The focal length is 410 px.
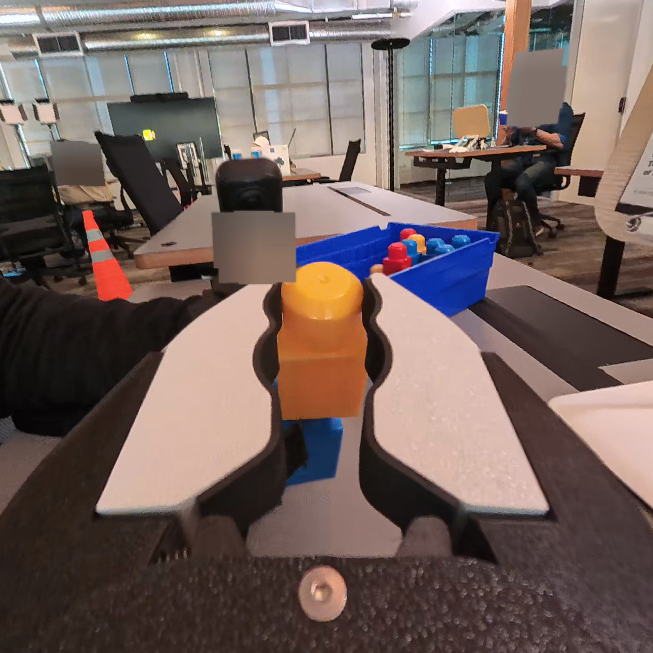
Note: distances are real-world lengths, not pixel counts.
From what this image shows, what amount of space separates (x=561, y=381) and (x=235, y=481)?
43.6cm

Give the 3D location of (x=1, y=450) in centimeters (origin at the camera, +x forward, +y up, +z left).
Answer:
(38.1, -11.4, 30.2)

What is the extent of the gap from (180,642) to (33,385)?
1.427 feet

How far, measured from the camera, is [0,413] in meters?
0.401

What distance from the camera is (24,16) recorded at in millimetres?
4766

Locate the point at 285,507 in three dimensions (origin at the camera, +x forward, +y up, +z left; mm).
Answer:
(301, -130, 30)

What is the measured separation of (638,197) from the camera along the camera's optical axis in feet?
1.067

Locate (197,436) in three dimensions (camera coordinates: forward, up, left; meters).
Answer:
(0.074, -0.020, 0.023)

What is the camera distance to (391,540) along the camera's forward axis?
271 mm

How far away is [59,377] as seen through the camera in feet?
1.279

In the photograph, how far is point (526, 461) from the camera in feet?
0.234

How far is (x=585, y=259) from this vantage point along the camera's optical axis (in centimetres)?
309.1

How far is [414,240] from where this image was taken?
60.9 cm

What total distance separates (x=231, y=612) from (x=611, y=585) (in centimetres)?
4.9

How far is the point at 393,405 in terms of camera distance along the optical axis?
0.081 metres
